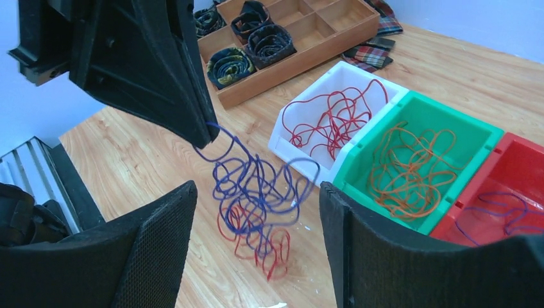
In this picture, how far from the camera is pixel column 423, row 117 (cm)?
38.0 cm
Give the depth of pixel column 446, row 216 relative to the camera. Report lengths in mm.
280 mm
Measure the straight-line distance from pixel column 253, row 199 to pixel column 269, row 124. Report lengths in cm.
15.2 cm
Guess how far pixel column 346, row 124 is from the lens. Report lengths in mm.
453 mm
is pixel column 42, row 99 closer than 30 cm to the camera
nope
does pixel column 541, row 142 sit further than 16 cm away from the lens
yep
